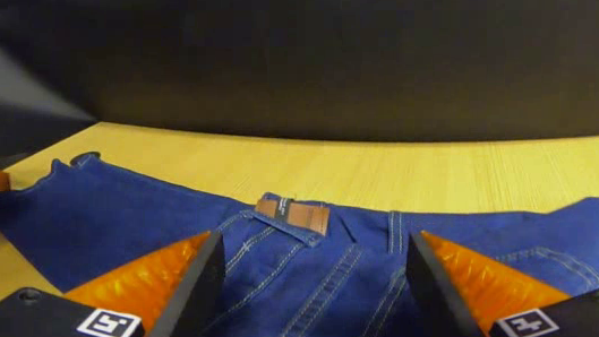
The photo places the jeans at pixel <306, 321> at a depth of 21.7 cm.
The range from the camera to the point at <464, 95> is 35.1 cm.
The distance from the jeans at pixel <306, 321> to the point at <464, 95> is 29.3 cm.
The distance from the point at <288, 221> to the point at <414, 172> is 15.7 cm.
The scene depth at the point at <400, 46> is 32.9 cm.
